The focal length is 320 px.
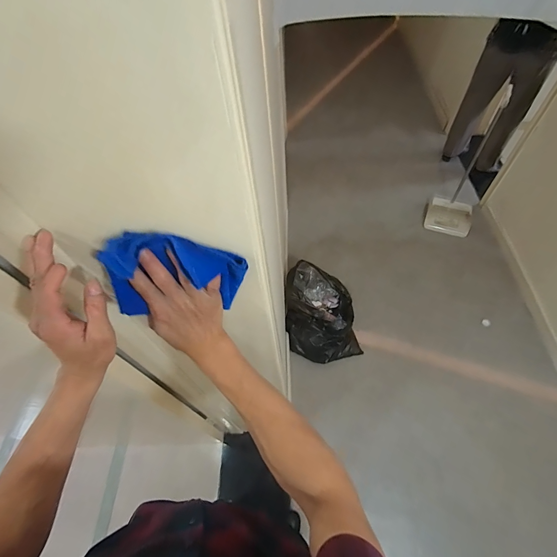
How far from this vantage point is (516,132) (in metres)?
2.069

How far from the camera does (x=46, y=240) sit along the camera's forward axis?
13.07 inches

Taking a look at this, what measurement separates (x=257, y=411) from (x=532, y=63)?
2403mm

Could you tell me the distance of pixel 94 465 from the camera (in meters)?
1.386

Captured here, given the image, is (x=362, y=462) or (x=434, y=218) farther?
(x=434, y=218)

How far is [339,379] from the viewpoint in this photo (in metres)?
1.614

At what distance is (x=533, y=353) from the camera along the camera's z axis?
1.688 m

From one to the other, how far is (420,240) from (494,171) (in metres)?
0.786

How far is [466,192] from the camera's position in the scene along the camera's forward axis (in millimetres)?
2178

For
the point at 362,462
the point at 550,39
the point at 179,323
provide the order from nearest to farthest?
the point at 179,323
the point at 362,462
the point at 550,39

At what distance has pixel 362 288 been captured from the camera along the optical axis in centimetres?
217.8

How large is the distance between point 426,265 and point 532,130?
0.904 meters

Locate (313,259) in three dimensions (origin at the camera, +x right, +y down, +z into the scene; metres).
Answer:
(0.240, -0.130, 2.200)

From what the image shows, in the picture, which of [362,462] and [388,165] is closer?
[362,462]

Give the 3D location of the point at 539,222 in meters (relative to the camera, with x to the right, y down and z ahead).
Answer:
(1.520, -0.325, 1.854)

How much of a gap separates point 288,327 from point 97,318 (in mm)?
1342

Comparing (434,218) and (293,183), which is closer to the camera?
(434,218)

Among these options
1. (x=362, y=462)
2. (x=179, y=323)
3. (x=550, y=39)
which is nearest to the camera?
(x=179, y=323)

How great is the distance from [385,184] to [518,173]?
806 mm

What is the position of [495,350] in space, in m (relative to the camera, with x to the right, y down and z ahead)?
(1.247, 0.414, 1.835)

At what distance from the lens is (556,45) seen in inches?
65.76

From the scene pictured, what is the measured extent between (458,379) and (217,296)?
2.033 meters

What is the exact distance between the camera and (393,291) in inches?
84.02
